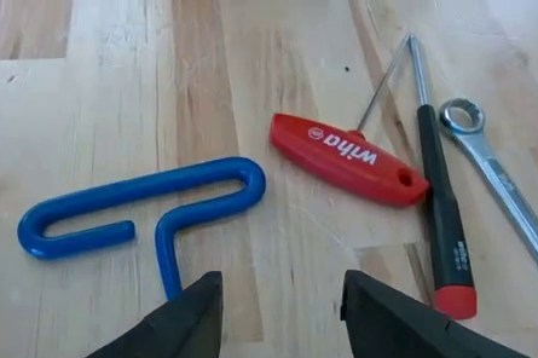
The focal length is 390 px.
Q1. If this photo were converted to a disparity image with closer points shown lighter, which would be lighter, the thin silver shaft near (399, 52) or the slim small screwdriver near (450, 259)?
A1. the slim small screwdriver

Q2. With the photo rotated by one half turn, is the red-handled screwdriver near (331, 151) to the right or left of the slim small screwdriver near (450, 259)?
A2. right

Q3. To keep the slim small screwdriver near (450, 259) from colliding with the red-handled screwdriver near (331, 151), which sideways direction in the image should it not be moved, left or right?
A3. left

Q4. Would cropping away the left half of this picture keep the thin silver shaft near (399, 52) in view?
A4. yes

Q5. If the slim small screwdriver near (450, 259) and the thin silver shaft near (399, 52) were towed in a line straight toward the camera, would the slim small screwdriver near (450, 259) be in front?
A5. yes

